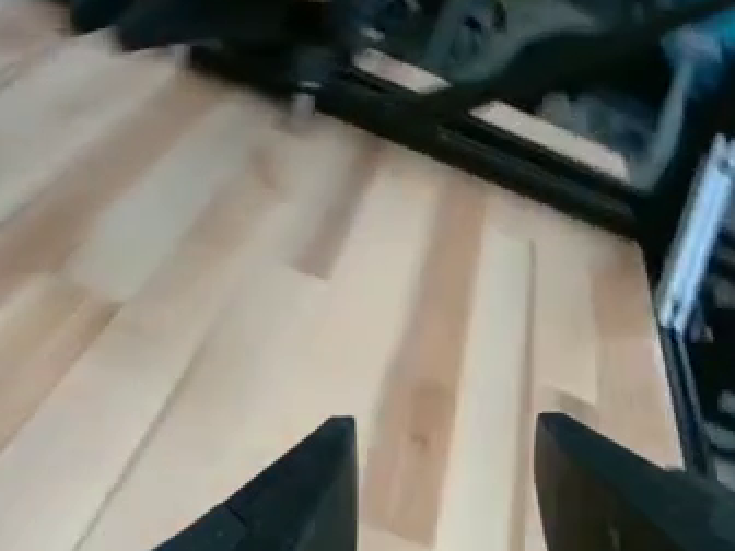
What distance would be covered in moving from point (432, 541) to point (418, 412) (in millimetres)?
78

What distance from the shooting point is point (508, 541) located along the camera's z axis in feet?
1.057

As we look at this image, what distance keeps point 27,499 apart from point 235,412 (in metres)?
0.096

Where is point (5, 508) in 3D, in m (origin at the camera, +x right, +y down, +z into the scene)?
(-0.136, 0.088, 0.264)

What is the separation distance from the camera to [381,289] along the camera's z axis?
44.8 cm

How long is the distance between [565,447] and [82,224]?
0.373 m

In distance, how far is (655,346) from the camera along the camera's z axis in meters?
0.498

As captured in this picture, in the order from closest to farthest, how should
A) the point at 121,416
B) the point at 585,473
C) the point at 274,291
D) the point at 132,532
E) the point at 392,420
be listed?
the point at 585,473 < the point at 132,532 < the point at 121,416 < the point at 392,420 < the point at 274,291

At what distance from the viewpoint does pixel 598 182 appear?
652mm

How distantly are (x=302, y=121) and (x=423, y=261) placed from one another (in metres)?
0.187

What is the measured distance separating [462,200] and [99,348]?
13.11 inches

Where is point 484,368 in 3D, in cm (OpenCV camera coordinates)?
(7.0, 5.6, 41.7)

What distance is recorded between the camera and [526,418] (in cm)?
39.5

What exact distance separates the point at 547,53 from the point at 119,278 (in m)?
0.377

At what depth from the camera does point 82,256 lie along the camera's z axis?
15.22 inches

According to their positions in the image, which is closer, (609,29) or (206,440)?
(206,440)

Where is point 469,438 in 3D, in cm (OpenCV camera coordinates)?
(5.4, 8.6, 36.8)

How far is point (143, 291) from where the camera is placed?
37.9 centimetres

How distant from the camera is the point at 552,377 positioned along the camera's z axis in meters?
0.432

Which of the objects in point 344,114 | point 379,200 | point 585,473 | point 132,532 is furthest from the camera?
point 344,114

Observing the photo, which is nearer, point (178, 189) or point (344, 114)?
point (178, 189)

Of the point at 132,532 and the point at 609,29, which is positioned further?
the point at 609,29

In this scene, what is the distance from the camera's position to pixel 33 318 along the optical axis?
342 mm
